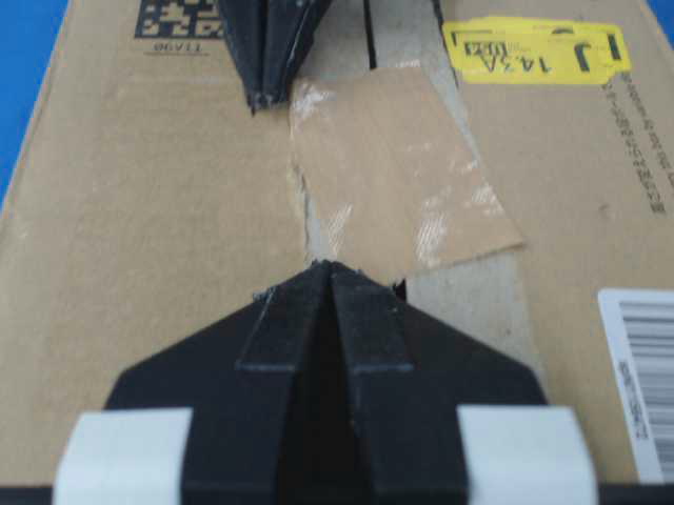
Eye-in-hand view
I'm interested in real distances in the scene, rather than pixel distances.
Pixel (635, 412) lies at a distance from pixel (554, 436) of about 3.6 inches.
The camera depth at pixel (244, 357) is 4.0 inches.
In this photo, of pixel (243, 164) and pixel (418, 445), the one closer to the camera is pixel (418, 445).
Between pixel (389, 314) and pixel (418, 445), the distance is 1.6 inches.
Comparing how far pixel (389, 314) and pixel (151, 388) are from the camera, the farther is pixel (389, 314).
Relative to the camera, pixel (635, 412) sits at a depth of 6.2 inches.
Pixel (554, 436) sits 3.2 inches from the camera.
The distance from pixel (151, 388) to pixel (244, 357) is 0.6 inches.
